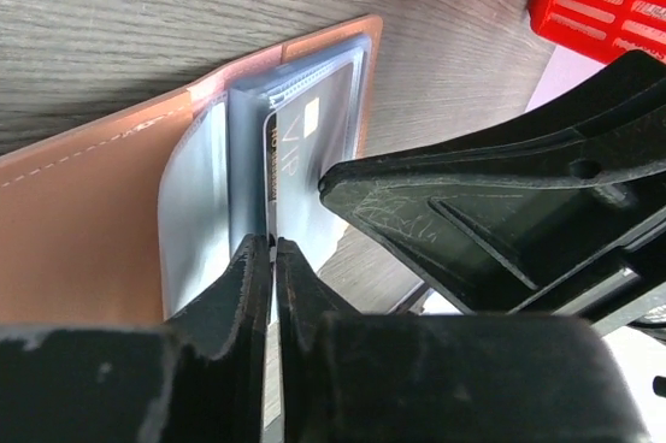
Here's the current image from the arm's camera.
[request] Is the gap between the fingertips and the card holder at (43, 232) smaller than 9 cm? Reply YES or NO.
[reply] YES
